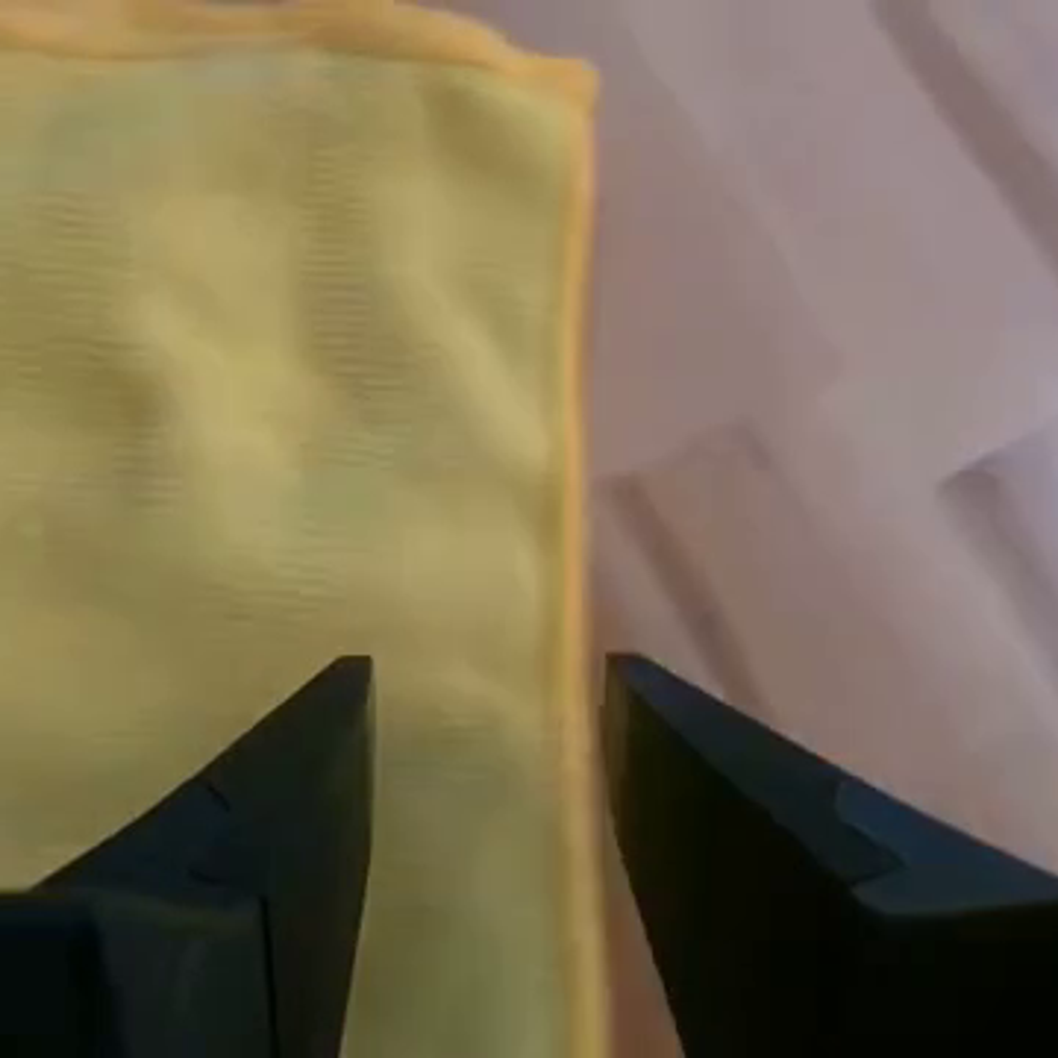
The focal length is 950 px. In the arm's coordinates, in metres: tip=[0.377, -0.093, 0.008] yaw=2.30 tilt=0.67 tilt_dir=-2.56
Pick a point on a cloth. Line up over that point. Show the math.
Cloth: at (19, 321)
Where the gripper would land: (478, 709)
Gap right in the image ≈ -0.062 m
Gap up in the image ≈ 0.050 m
Image right, in the arm's axes = (cos(yaw), sin(yaw)) = (cos(2.30), sin(2.30)) = (-0.666, 0.746)
Image up, in the arm's axes = (-sin(yaw), cos(yaw)) = (-0.746, -0.666)
Move = gap right × image right + gap up × image up = -0.062 × (-0.666, 0.746) + 0.050 × (-0.746, -0.666) = (0.004, -0.080) m
New position = tip + move = (0.377, -0.093) + (0.004, -0.080) = (0.381, -0.173) m
Distance to move = √(0.004² + (-0.080)²) = 0.080 m
Lined up before moving (within 0.02 m)? 0.080 ≥ 0.02, so no
